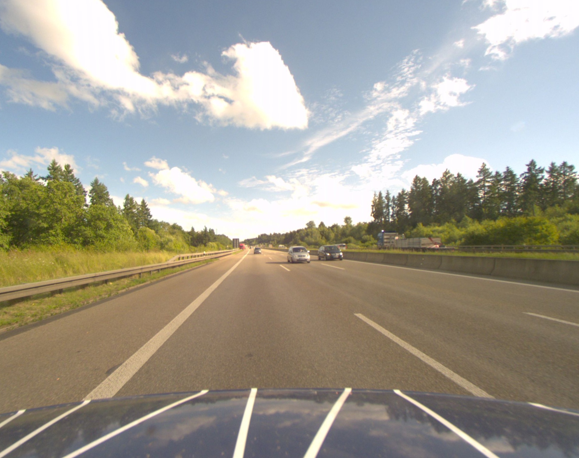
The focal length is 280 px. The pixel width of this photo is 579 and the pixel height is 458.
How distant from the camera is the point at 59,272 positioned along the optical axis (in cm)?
1185

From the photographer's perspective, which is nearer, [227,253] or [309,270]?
[309,270]

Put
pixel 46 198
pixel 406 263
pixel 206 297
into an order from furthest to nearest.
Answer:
pixel 46 198 → pixel 406 263 → pixel 206 297

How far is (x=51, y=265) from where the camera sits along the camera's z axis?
38.5ft

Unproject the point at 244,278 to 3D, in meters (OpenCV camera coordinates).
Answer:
(-2.56, 2.66, 14.59)

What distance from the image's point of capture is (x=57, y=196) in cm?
5311

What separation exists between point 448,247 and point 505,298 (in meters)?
29.8

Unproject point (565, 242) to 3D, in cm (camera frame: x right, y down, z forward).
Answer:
(2851, 165, 3339)

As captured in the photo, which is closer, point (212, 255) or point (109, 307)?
point (109, 307)

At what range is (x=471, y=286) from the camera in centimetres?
1121

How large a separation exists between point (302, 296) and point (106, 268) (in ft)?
45.1

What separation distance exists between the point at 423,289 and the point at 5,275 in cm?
1562

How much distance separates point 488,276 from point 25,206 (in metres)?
74.8

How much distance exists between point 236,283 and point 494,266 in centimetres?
1158

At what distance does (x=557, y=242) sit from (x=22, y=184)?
319 feet

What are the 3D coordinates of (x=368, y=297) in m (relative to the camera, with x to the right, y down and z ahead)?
(2.38, 2.17, 8.97)

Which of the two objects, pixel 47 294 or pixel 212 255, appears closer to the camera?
pixel 47 294

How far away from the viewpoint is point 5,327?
5.06m

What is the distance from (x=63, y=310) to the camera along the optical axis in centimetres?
667

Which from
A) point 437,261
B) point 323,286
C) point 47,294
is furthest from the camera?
point 437,261

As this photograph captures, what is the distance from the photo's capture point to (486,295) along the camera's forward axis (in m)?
9.18

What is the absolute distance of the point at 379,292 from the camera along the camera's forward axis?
9.82 metres

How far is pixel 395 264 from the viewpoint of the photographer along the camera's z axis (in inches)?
860
